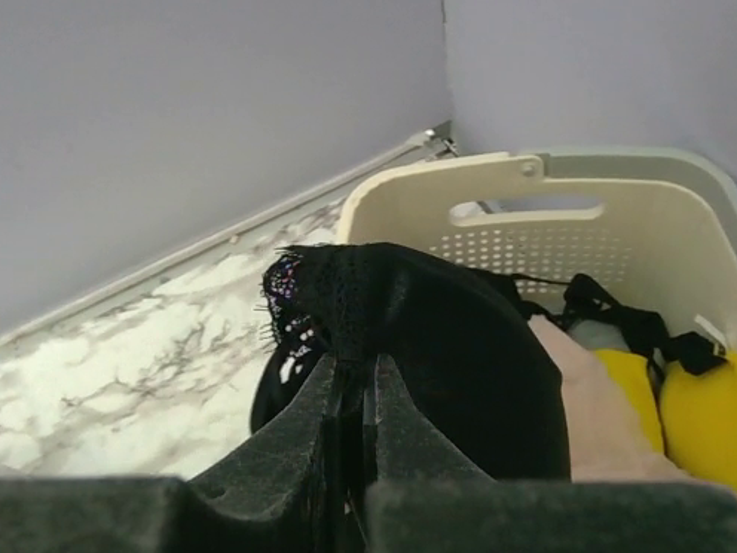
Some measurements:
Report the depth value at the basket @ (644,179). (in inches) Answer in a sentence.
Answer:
I'd estimate 17.7 inches.
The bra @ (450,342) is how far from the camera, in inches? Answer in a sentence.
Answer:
I'd estimate 6.7 inches.
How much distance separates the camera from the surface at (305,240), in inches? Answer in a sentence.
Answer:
I'd say 27.4 inches.
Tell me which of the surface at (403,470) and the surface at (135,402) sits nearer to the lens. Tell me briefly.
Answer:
The surface at (403,470).
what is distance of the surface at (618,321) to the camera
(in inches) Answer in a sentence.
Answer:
The depth is 19.7 inches.
